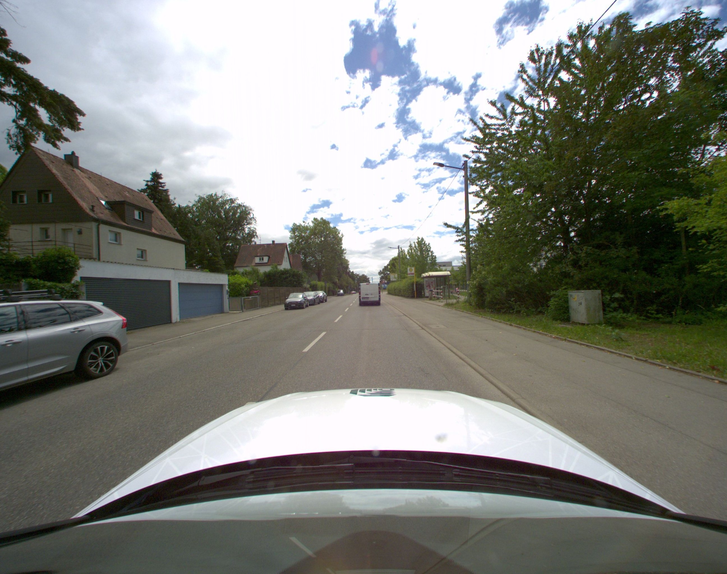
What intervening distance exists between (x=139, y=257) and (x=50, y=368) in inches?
925

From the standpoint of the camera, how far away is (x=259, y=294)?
81.6ft

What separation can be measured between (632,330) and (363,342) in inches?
278

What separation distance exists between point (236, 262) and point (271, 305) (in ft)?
108

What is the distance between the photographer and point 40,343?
4580 mm

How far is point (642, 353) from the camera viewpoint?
201 inches

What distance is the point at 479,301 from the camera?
14.4 metres

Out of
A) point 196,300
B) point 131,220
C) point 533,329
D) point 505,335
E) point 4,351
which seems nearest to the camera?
point 4,351

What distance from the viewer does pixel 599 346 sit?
5.84m

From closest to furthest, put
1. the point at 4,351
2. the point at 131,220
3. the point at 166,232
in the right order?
1. the point at 4,351
2. the point at 131,220
3. the point at 166,232

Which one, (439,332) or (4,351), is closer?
(4,351)

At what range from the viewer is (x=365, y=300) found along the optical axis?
22.3m

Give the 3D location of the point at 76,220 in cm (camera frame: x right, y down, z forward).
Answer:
(-1936, -422, 1807)

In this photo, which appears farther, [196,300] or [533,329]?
[196,300]

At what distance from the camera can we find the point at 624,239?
36.7 ft

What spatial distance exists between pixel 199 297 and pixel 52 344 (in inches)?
574

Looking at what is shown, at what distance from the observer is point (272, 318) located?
16.6 metres

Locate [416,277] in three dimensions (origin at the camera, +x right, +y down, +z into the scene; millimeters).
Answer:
(5824, -979, 33245)

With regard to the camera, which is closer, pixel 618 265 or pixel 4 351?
pixel 4 351

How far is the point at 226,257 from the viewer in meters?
62.7

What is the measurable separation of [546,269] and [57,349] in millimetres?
14451

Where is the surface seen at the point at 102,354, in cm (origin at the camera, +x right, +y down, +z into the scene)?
(-557, 143, 571)

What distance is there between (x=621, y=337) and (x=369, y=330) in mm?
6829
